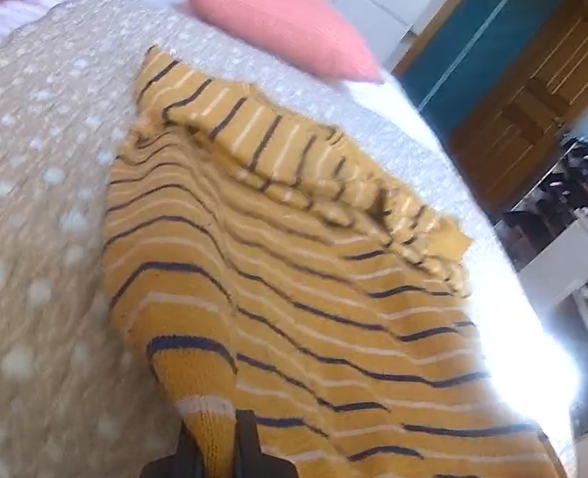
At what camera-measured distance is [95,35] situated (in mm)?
468

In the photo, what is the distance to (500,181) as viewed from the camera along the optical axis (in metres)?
2.762

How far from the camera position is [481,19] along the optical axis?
2.898m

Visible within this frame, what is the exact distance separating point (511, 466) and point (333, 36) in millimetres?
739

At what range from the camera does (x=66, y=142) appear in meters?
0.289

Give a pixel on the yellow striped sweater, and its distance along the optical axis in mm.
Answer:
[293,295], 286 mm

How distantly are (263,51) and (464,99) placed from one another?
3090mm

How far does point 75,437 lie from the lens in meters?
0.170

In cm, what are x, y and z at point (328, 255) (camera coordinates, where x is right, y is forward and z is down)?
(2.7, 34.3, 1.2)

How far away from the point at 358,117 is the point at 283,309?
586 mm

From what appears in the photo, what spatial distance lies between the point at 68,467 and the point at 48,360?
56 millimetres

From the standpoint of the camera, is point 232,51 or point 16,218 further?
point 232,51

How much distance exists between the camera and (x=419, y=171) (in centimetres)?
76.3

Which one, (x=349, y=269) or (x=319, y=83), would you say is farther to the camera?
(x=319, y=83)

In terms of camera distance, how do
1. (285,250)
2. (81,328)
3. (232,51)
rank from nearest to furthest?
(81,328), (285,250), (232,51)

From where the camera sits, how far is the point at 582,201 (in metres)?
2.003

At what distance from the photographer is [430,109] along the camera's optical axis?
11.151 ft

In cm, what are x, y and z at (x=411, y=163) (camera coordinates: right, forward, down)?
(21.8, 76.9, -14.3)

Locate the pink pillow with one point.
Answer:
[279,19]
